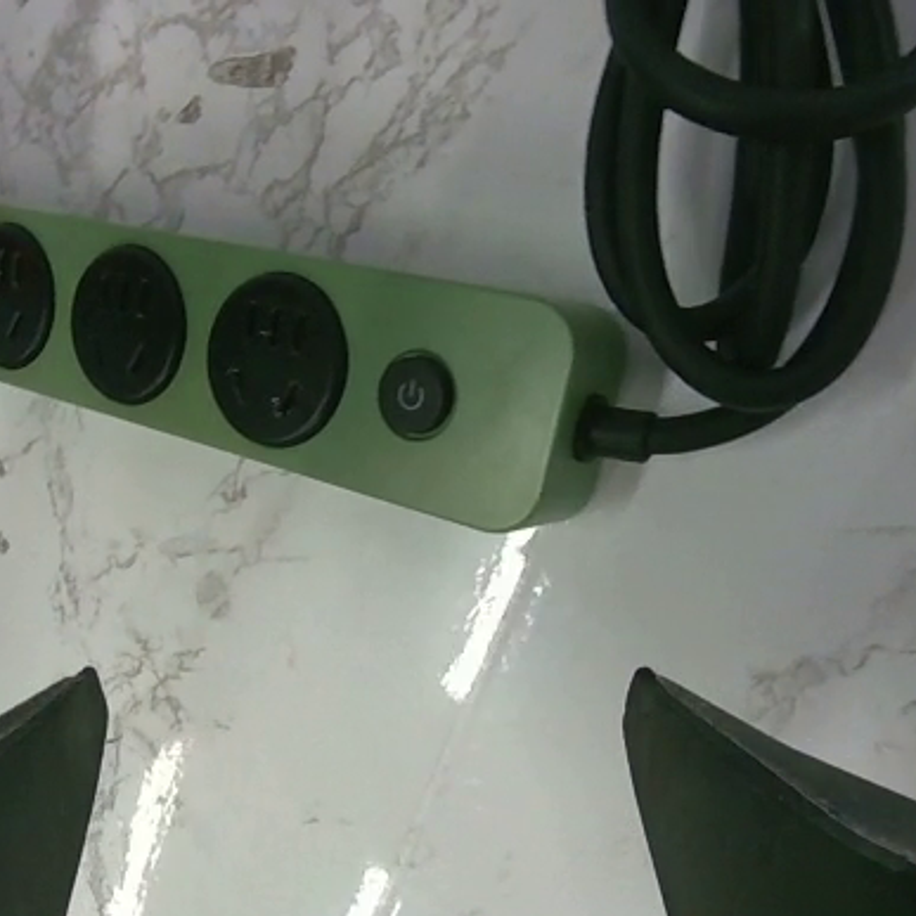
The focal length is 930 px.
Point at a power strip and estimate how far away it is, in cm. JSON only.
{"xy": [429, 396], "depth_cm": 18.0}
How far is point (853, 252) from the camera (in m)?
0.15
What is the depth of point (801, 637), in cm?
18.0
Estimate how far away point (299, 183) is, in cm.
22.3
